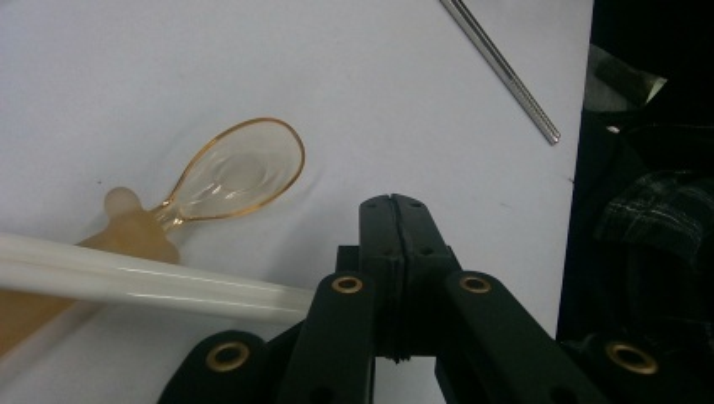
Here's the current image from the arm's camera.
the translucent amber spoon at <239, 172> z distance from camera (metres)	0.135
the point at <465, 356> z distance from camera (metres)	0.061
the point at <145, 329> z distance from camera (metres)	0.106
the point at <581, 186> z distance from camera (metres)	0.306
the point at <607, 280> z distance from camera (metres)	0.260
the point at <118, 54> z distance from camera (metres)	0.142
